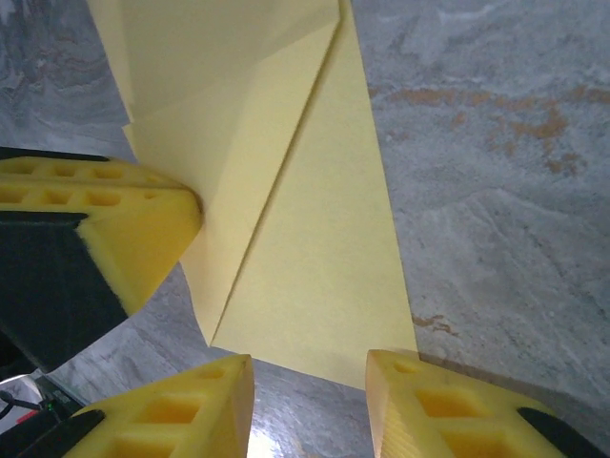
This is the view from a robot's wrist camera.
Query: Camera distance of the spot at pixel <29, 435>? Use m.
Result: Roughly 0.384 meters.
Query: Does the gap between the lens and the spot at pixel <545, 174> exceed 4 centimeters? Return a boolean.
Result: True
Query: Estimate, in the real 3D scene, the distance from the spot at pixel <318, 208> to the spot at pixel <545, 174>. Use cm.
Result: Close to 5.2 centimeters.
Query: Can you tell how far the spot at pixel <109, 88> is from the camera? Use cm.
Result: That's 14.6 centimeters.
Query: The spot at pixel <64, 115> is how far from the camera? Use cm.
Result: About 18.0 centimeters from the camera.
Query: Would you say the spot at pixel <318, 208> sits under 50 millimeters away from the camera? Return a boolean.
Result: False
